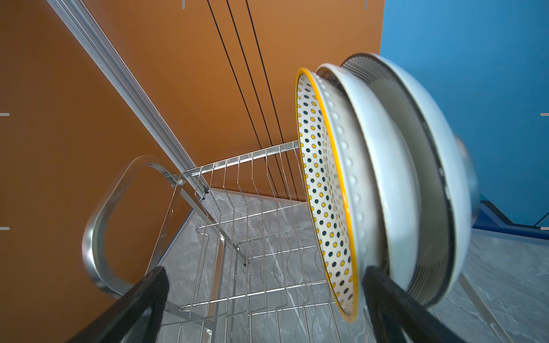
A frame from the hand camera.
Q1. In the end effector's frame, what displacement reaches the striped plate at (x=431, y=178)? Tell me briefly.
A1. Move the gripper 8.1 centimetres to the right, 4.0 centimetres up and 1.9 centimetres forward.

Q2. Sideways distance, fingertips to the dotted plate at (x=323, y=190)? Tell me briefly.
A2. Maybe 6.8 centimetres to the right.

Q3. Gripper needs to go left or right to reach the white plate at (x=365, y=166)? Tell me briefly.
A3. Easy: right.

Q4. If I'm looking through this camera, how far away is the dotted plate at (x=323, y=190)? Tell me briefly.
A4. Depth: 22.4 centimetres.

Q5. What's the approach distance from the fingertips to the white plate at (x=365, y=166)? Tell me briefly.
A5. The white plate at (x=365, y=166) is 2.6 centimetres ahead.

